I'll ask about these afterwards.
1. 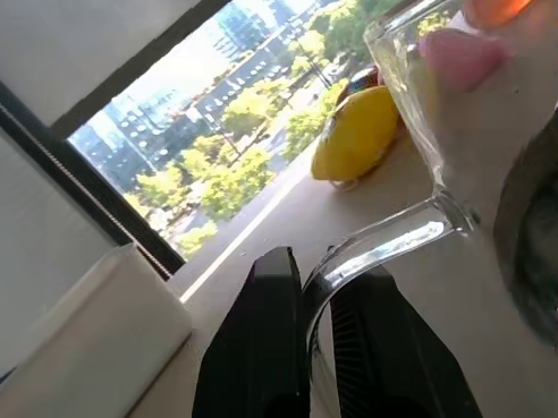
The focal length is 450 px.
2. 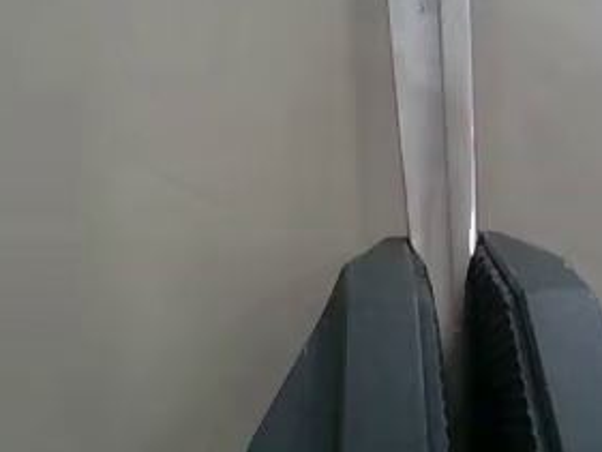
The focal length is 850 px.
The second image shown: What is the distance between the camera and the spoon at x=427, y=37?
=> 114 mm
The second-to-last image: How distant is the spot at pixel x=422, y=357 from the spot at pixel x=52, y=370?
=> 309 mm
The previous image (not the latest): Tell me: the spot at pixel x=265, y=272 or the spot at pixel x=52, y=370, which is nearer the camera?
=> the spot at pixel x=265, y=272
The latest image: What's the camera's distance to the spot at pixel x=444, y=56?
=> 113 mm
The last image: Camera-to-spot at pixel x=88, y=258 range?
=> 108 mm
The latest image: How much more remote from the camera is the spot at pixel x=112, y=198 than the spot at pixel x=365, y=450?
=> 48 mm
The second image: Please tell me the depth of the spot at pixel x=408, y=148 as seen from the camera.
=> 106 mm
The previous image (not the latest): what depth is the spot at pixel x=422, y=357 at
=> 67 mm
